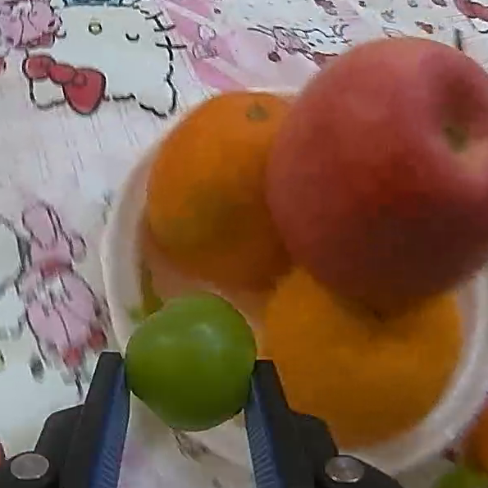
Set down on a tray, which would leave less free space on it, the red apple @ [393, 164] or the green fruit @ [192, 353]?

the red apple

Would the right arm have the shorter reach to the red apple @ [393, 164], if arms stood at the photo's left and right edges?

yes

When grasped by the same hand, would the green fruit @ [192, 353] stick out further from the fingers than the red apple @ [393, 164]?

no

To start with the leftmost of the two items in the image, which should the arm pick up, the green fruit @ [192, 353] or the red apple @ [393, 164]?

the green fruit

